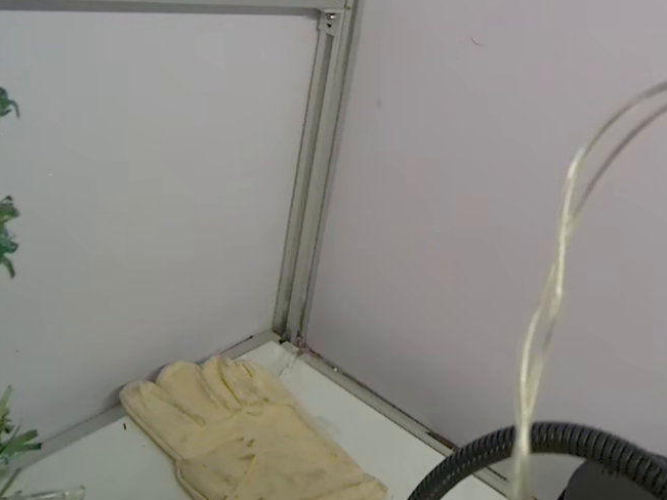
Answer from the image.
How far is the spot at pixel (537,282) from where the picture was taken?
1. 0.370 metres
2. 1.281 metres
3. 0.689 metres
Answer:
3
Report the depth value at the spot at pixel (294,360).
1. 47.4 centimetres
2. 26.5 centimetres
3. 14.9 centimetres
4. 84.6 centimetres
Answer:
4
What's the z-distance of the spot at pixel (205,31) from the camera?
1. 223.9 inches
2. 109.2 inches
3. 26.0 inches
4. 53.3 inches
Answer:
3
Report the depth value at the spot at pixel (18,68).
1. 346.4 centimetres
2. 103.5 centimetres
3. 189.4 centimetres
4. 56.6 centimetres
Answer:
4
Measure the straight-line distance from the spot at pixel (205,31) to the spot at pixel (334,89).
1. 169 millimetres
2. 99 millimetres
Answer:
1
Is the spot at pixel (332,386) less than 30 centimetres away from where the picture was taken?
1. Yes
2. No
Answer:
2
